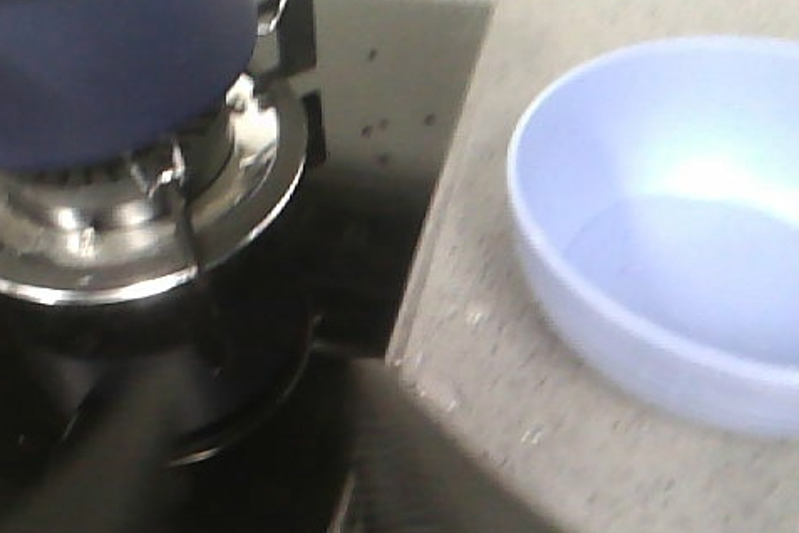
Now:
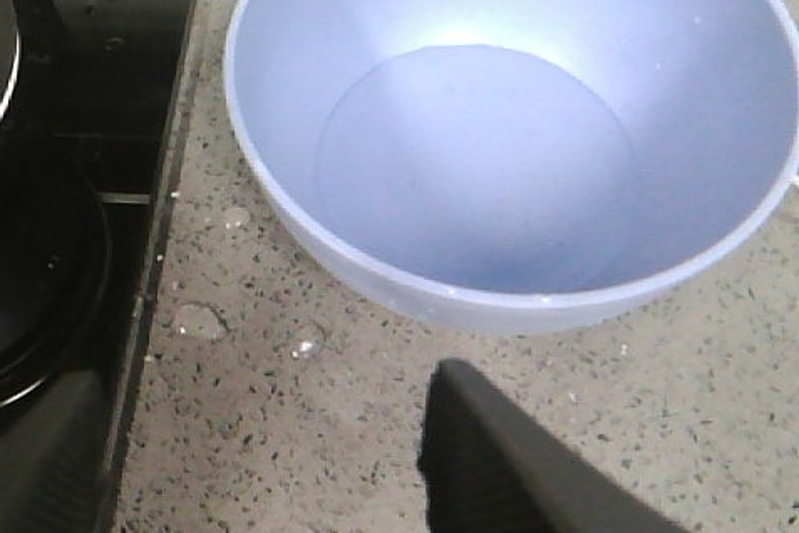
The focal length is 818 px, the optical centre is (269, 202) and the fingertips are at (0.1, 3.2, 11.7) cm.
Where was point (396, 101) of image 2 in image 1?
[636, 235]
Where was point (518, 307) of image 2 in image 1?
[773, 382]
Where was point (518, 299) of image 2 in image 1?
[772, 372]
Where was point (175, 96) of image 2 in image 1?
[431, 203]
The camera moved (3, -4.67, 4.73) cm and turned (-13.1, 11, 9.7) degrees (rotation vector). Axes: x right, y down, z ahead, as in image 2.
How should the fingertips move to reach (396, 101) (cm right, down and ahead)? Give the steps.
In image 1: (636, 235)
Lens distortion: small
With the camera's turn undone = (636, 235) rotated by (13.1, -11, -9.7) degrees = (452, 3)
Disparity in y = 3 − 101 = -98 px
Pixels from centre = 3 − 202 = -199 px
Depth = (focal length × move down − pixels from centre × move ahead) / disparity = (818 × (-4.67) − (-199) × 4.73) / (-98) = (-3820.06 − (-941.27)) / (-98) = -2878.79 / (-98) = 29.4 cm
Right of the camera = (x − centre x) × depth / focal length = (396 − 269) × 29.4 / 818 = 4.6 cm
Down from the camera = (y − centre y) × depth / focal length = (101 − 202) × 29.4 / 818 = -3.6 cm
Offset = (right, down, depth) − fingertips = (4.6, -3.6, 29.4) − (0.1, 3.2, 11.7) = (4.5, -6.8, 17.7) cm
Is that point where the fingertips would close? no
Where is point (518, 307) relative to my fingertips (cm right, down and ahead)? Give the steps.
In image 1: (773, 382)
Lens distortion: small
With the camera's turn undone = (773, 382) rotated by (13.1, -11, -9.7) degrees = (578, 119)
Disparity in y = 119 − 307 = -188 px
Pixels from centre = 119 − 202 = -83 px
Depth = (focal length × move down − pixels from centre × move ahead) / disparity = (818 × (-4.67) − (-83) × 4.73) / (-188) = (-3820.06 − (-392.59)) / (-188) = -3427.47 / (-188) = 18.2 cm
Right of the camera = (x − centre x) × depth / focal length = (518 − 269) × 18.2 / 818 = 5.5 cm
Down from the camera = (y − centre y) × depth / focal length = (307 − 202) × 18.2 / 818 = 2.3 cm
Offset = (right, down, depth) − fingertips = (5.5, 2.3, 18.2) − (0.1, 3.2, 11.7) = (5.4, -0.9, 6.5) cm
Is that point where the fingertips would close? no
